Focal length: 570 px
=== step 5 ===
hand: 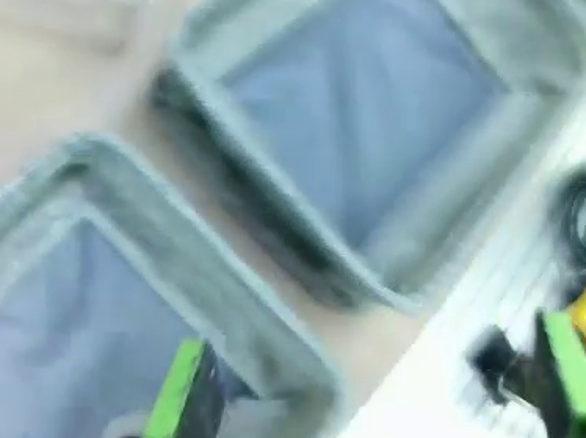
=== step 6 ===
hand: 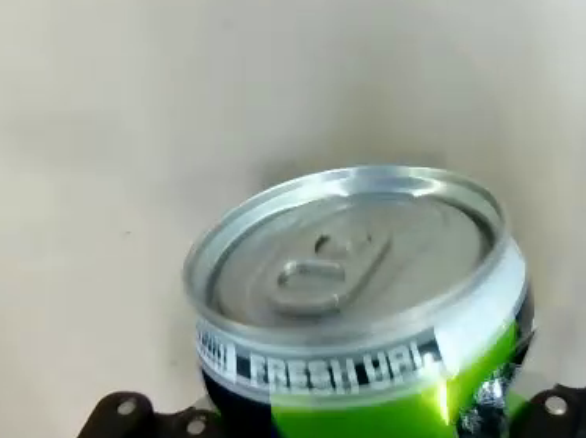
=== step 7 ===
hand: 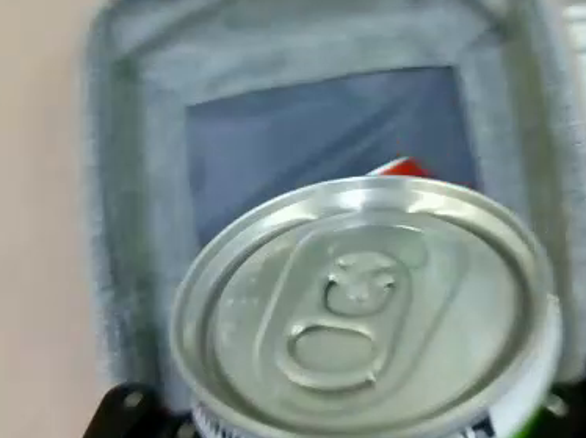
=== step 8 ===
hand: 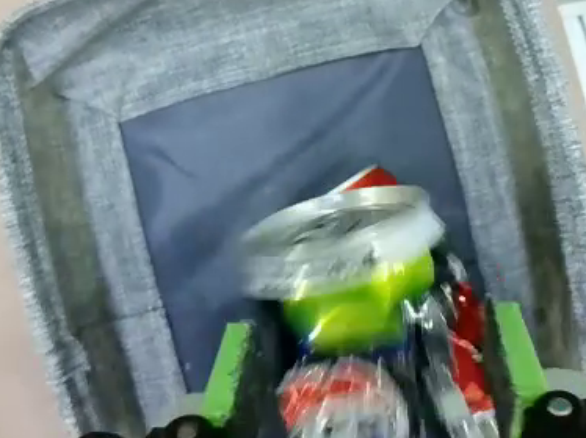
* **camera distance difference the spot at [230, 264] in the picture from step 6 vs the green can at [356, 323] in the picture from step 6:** 0.025 m
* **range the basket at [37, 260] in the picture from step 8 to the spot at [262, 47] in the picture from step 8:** 0.145 m
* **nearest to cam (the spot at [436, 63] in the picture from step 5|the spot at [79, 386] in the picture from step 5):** the spot at [79, 386] in the picture from step 5
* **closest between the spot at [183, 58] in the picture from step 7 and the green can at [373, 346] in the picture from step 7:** the green can at [373, 346] in the picture from step 7
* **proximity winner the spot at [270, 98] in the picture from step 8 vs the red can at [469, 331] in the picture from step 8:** the red can at [469, 331] in the picture from step 8
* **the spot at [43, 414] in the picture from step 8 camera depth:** 0.299 m
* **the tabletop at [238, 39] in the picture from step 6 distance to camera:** 0.142 m
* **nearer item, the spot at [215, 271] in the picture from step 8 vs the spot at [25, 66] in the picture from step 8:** the spot at [25, 66] in the picture from step 8
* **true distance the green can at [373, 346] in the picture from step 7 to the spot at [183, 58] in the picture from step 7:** 0.249 m
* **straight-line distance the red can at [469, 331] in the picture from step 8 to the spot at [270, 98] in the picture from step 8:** 0.145 m
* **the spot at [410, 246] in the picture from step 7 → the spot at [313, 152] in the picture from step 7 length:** 0.206 m
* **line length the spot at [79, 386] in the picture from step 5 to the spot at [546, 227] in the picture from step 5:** 0.556 m
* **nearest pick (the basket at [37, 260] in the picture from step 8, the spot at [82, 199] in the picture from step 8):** the basket at [37, 260] in the picture from step 8
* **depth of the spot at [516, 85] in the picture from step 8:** 0.229 m
